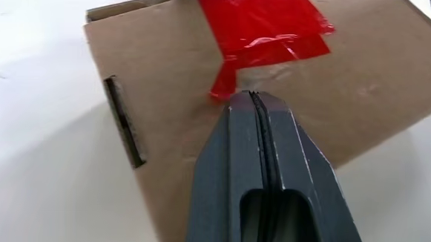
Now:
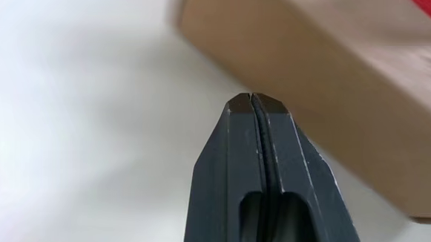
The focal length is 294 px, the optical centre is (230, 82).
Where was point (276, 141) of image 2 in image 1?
on the gripper
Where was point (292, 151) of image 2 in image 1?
on the gripper
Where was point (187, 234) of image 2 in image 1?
on the gripper
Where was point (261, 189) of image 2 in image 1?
on the gripper
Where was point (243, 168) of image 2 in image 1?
on the gripper
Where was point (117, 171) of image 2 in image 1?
out of view
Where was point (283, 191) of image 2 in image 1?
on the gripper
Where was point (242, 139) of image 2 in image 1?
on the gripper
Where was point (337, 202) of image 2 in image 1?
on the gripper
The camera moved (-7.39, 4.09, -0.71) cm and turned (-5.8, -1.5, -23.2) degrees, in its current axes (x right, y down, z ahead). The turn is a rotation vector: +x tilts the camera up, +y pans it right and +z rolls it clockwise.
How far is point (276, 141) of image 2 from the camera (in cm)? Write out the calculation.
In image 1: it moves with the camera, so can't triangulate
Estimated depth: about 6.5 cm
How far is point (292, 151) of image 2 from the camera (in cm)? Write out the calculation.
In image 1: it moves with the camera, so can't triangulate
Estimated depth: about 6.4 cm
